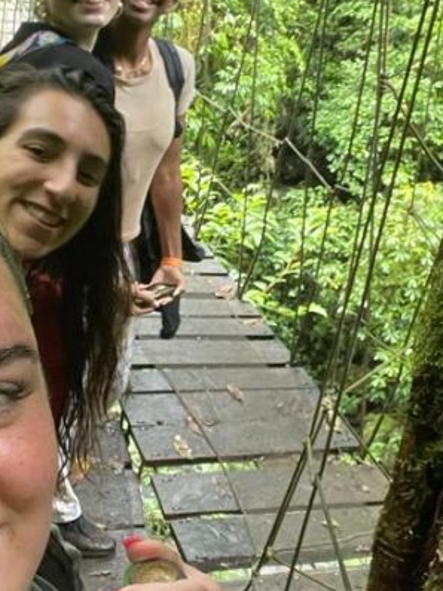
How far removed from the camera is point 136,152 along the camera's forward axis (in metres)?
1.79

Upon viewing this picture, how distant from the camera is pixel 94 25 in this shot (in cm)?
161

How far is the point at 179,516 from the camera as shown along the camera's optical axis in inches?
68.7

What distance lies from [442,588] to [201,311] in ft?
6.52

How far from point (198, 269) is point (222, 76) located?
256 cm

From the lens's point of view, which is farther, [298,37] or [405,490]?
[298,37]

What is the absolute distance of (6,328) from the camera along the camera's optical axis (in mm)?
548

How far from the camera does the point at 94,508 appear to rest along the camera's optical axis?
6.33 ft

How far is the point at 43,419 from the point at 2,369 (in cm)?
5

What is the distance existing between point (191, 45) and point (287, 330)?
1.73m

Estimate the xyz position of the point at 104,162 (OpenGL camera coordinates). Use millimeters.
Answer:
(-148, 170, -1130)

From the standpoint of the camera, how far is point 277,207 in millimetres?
5542

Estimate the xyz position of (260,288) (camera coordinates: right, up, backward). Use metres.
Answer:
(0.21, 0.04, -4.72)

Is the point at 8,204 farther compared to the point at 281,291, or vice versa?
the point at 281,291

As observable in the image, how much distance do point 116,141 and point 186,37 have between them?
12.0 ft

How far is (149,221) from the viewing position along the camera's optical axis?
203 cm

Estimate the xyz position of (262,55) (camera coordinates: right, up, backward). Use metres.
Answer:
(0.25, 1.46, -5.35)

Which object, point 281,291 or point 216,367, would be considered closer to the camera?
point 216,367

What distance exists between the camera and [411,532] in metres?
0.70

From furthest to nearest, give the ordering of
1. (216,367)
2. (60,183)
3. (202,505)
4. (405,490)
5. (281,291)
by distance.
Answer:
(281,291) → (216,367) → (202,505) → (60,183) → (405,490)

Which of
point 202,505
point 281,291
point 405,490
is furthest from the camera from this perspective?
point 281,291

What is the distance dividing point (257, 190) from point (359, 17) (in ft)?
4.76

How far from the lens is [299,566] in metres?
1.83
